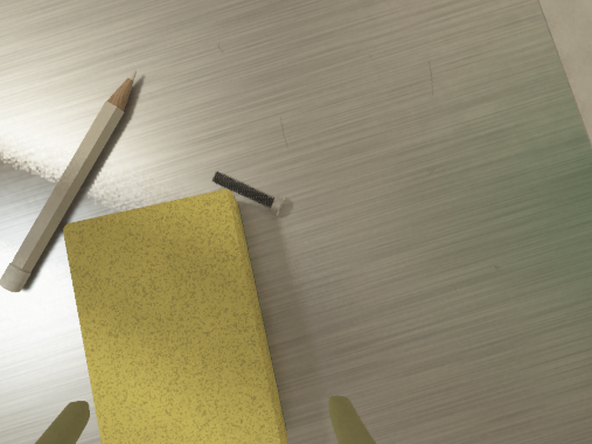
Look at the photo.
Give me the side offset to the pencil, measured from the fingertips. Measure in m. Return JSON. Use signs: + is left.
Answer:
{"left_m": 0.07}
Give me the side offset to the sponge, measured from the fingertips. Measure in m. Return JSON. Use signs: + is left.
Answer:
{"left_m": 0.02}
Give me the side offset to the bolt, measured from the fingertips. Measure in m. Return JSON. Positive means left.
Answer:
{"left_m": -0.01}
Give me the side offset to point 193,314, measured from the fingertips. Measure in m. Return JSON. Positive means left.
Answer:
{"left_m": 0.01}
